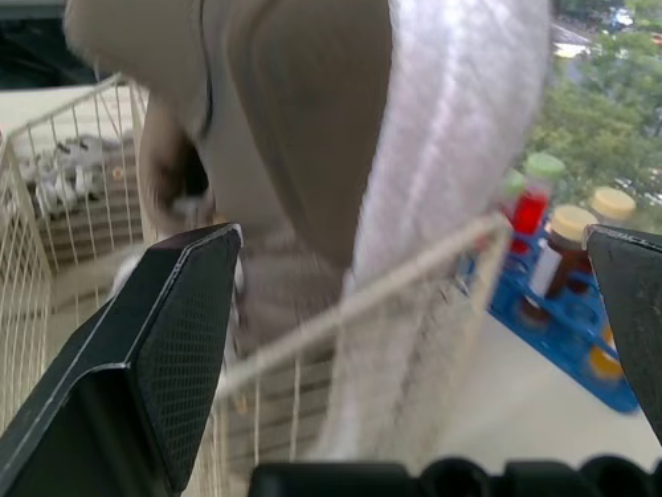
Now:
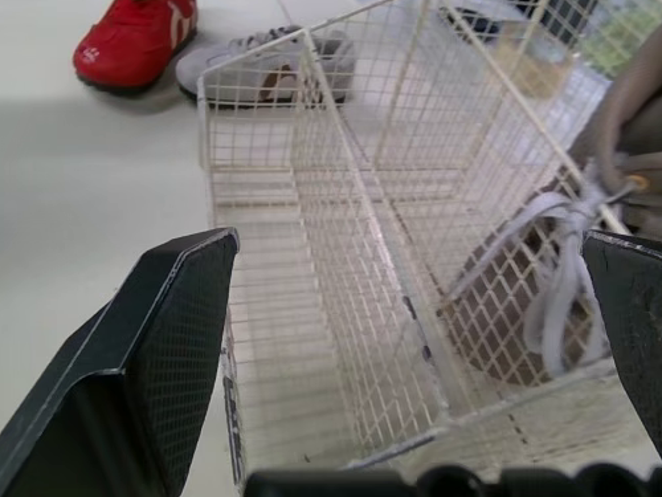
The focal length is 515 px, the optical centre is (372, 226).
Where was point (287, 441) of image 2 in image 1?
out of view
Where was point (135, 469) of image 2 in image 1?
on the gripper
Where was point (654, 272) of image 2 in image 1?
on the gripper
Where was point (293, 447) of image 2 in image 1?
out of view
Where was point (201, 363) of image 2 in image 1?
on the gripper
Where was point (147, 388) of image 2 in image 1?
on the gripper
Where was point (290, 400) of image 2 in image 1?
out of view
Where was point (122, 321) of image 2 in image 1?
on the gripper
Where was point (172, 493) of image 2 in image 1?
on the gripper
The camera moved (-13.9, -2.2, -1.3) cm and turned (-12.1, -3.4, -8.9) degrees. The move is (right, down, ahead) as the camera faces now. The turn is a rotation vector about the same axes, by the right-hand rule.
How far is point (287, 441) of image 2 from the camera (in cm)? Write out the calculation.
Match in image 1: out of view, so can't triangulate
Estimated depth ≈ 26.4 cm
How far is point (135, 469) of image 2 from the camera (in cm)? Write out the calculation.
Match in image 1: it moves with the camera, so can't triangulate
Estimated depth ≈ 6.3 cm
